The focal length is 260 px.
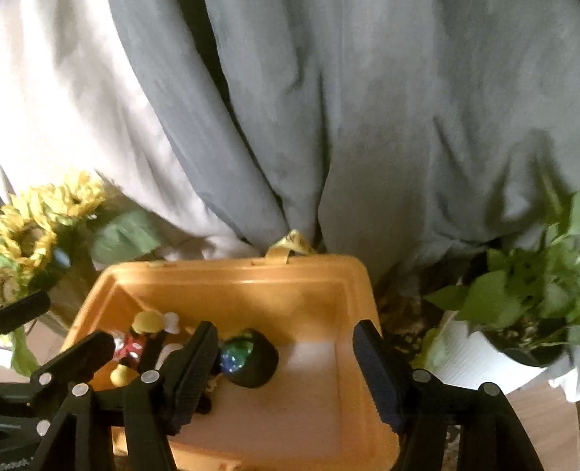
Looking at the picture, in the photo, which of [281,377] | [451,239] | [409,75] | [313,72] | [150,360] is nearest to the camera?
[409,75]

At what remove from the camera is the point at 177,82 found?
19.1cm

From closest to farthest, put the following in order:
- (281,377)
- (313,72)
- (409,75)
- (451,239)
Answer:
1. (409,75)
2. (313,72)
3. (281,377)
4. (451,239)

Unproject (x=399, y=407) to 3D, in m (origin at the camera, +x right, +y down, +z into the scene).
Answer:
(0.032, 0.048, 0.057)

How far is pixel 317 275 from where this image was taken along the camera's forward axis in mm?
244

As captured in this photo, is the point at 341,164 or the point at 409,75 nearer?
the point at 409,75

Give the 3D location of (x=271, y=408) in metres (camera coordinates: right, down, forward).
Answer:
(-0.020, 0.192, 0.241)

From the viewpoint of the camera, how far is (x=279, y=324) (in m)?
0.282

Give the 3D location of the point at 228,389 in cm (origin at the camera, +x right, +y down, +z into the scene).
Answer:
(-7.2, 18.0, 26.0)

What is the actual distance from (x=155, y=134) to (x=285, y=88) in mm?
219

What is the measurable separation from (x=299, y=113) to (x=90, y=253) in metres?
0.285

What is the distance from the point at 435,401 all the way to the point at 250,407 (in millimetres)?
254

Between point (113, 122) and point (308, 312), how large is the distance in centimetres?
34.4

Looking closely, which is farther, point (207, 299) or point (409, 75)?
point (207, 299)

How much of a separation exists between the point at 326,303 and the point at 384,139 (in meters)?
0.168

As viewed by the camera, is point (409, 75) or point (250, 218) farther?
point (250, 218)

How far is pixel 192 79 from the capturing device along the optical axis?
18.9cm

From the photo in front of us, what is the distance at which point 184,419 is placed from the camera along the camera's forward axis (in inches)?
2.28

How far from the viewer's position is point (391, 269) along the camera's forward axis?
0.315 m

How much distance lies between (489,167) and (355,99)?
169 mm

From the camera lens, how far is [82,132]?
0.234 meters

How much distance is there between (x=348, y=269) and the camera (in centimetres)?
23.7

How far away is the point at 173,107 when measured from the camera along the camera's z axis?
0.707ft
